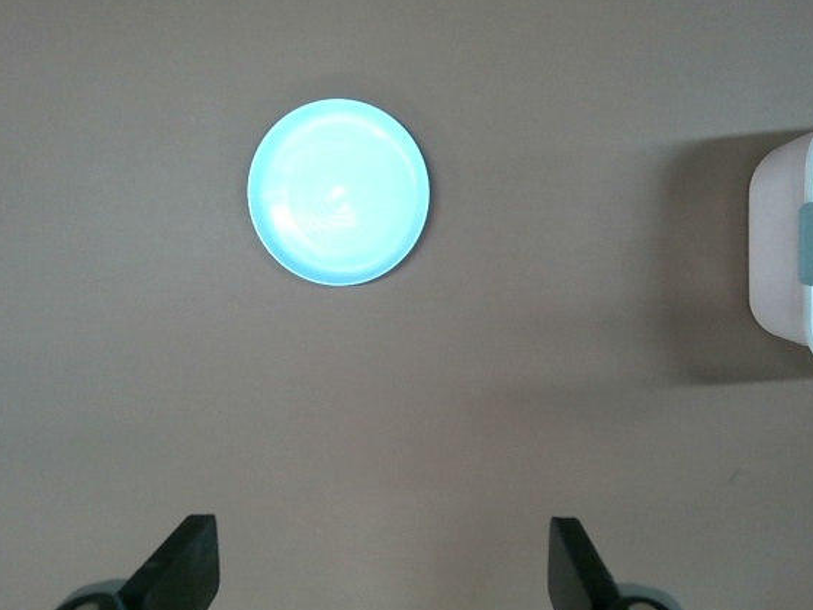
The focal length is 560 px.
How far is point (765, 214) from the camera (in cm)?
53.1
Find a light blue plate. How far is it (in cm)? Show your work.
Pixel: (337, 190)
Endpoints: (338, 99), (338, 285)
Size in pixels = 285 - 99 = 186 px
Real size: about 18.6 cm
Depth = focal length * real size / size in pixels = 560 * 18.6 / 186 = 56.0 cm
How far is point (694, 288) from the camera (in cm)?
59.3
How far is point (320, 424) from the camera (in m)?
0.622
